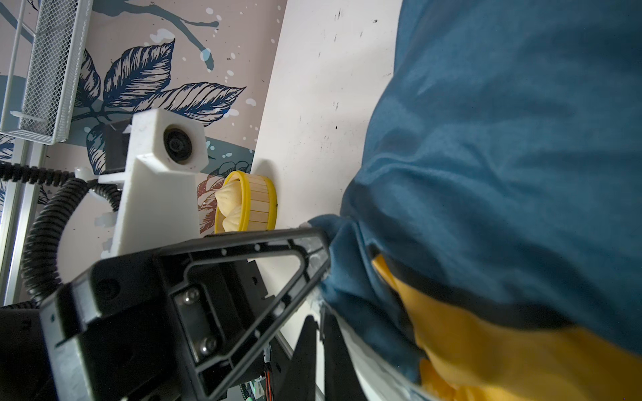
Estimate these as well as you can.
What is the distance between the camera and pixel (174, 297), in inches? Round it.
Somewhere near 4 inches.
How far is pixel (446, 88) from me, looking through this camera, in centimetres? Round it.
Looks like 7 centimetres.
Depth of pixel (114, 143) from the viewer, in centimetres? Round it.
Estimated at 12 centimetres.
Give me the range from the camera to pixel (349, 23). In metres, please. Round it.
Its depth is about 0.34 metres.
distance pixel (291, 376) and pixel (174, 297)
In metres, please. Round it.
0.06 metres or so.
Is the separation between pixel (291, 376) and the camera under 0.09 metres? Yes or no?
Yes.
